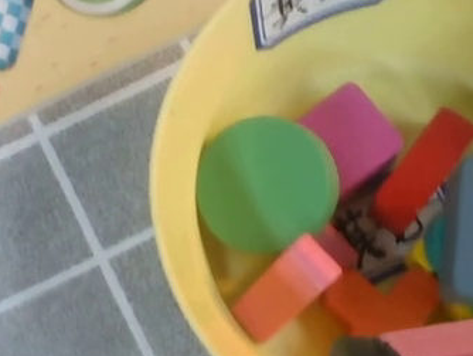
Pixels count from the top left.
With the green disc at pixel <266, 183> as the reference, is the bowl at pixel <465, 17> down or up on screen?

Up.

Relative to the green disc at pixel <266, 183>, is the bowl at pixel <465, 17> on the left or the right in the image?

Right.

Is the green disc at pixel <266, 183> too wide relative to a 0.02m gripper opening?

Yes.

